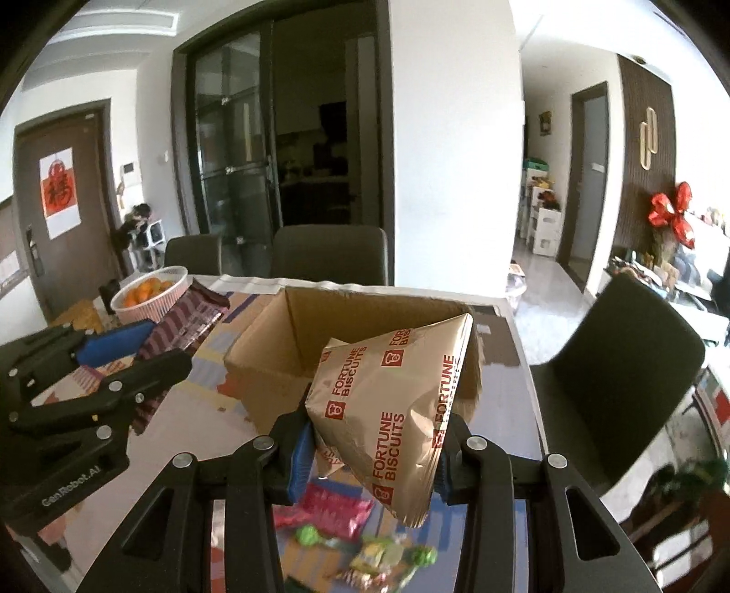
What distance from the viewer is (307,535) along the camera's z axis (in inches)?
7.86

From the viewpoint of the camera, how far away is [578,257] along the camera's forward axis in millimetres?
2635

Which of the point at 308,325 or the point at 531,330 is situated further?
the point at 531,330

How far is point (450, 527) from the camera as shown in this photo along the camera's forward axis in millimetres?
219

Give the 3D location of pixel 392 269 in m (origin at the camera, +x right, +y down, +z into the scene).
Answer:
(0.120, -0.235, 1.464)

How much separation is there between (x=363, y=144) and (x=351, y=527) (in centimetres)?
158.3

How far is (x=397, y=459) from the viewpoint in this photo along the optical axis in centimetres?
7.3

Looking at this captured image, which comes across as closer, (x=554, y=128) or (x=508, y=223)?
(x=508, y=223)

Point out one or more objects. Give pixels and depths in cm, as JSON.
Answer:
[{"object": "brown packet", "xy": [187, 319], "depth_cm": 13.2}]

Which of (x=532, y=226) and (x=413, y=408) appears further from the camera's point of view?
(x=532, y=226)

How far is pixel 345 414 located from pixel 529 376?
0.419m

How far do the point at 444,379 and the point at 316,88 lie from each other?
1825 mm

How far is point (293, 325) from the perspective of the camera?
1.237 ft

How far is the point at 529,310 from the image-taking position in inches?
76.18

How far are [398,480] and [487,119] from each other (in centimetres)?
137.3

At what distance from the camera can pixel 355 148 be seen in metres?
1.408

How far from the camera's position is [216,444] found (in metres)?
0.307

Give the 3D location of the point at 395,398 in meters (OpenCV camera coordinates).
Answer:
(0.008, 0.025, 0.080)
